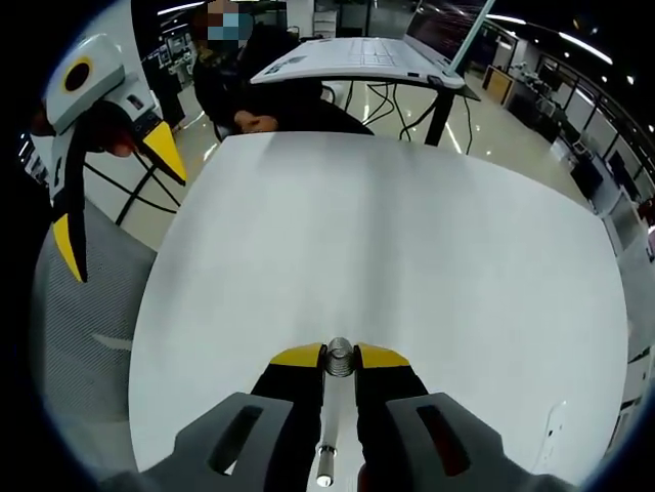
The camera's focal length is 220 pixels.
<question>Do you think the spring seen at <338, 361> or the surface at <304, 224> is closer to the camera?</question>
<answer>the spring seen at <338, 361></answer>
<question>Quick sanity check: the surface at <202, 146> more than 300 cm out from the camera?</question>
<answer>no</answer>
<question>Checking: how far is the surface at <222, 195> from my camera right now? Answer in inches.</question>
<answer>around 10.7 in</answer>
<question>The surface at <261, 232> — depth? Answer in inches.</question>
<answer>around 9.5 in</answer>
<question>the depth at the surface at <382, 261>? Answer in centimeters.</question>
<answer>around 22.5 cm</answer>
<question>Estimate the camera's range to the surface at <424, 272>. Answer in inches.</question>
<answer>around 8.6 in</answer>
